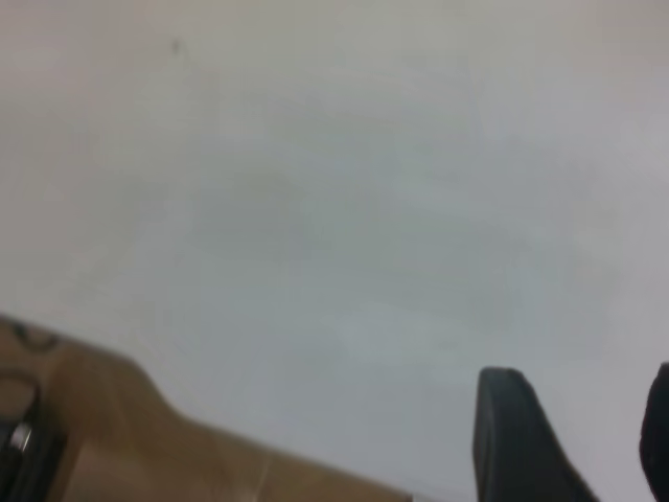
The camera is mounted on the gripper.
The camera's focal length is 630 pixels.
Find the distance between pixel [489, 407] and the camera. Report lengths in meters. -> 0.110 meters from the camera.
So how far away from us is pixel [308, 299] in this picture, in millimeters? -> I'd say 438 millimeters.
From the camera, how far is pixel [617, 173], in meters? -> Around 0.475 meters.
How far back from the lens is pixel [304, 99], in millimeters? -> 498 millimeters.
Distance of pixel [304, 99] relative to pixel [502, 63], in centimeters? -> I'd say 16.1 centimeters.
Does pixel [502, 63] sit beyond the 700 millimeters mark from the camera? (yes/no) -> no
